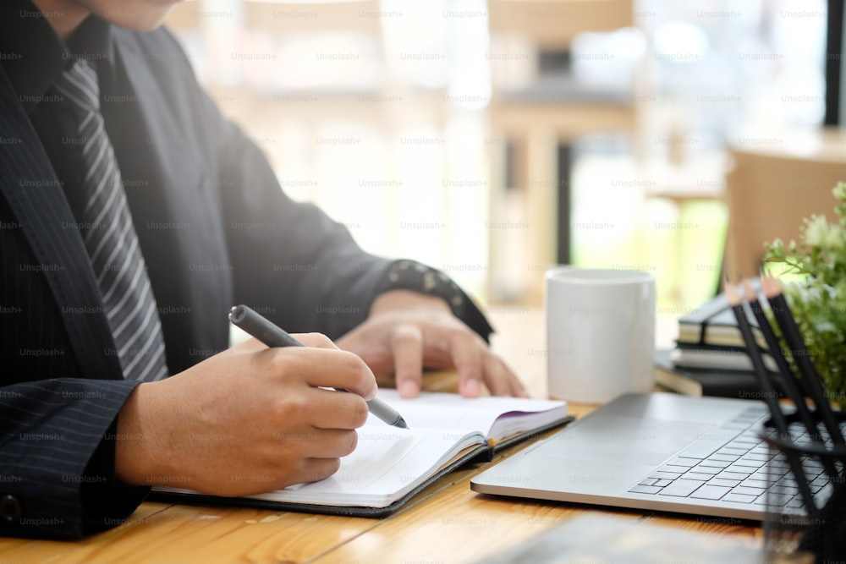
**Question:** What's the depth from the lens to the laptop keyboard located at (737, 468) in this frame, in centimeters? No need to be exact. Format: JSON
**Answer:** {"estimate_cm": 94}

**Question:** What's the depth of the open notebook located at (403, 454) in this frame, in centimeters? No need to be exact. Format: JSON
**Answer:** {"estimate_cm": 97}

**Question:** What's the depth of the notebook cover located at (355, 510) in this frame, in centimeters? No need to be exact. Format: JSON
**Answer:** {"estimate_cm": 89}

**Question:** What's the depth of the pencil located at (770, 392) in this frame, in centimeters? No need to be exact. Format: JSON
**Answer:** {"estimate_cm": 77}

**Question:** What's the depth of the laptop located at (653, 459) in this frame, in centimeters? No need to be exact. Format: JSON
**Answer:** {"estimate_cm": 97}

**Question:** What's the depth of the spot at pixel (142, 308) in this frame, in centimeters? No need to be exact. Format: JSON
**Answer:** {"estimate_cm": 128}

